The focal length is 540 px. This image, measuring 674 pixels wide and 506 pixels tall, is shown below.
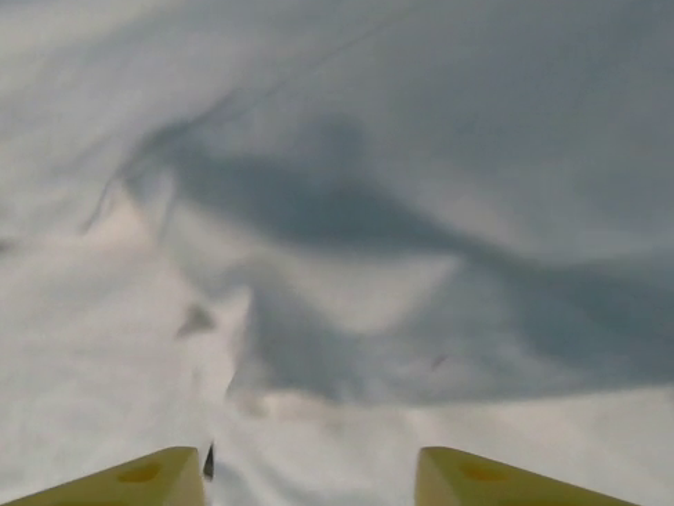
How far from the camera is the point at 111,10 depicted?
0.177 metres

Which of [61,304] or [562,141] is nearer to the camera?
[562,141]

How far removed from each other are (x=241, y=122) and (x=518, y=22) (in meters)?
0.084

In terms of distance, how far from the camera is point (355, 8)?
0.524 feet

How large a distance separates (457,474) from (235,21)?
14.6 centimetres

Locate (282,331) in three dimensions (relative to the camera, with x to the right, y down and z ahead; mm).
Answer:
(-18, 26, 177)

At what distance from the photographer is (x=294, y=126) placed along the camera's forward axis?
0.168 meters

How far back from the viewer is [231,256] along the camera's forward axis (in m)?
0.177

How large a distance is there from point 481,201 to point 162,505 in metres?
0.121

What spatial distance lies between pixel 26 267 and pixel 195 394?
81mm

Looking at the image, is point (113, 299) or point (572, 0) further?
point (113, 299)

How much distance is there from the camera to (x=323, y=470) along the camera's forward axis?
0.594 feet

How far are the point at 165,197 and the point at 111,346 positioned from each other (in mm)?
60

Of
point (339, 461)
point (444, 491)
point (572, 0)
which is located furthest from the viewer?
point (339, 461)

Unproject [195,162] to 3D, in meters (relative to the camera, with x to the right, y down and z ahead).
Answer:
(-0.047, -0.030, 0.176)

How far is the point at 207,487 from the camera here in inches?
7.56

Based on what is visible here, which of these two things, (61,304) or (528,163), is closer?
(528,163)

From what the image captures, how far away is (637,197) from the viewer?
150mm

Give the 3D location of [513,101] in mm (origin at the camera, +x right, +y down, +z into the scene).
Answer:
(48, -42, 154)

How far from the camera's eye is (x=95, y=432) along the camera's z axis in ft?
0.655

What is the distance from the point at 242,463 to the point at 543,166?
5.44 inches

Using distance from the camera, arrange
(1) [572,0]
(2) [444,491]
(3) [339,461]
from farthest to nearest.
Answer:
1. (3) [339,461]
2. (1) [572,0]
3. (2) [444,491]

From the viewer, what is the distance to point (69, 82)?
183 mm
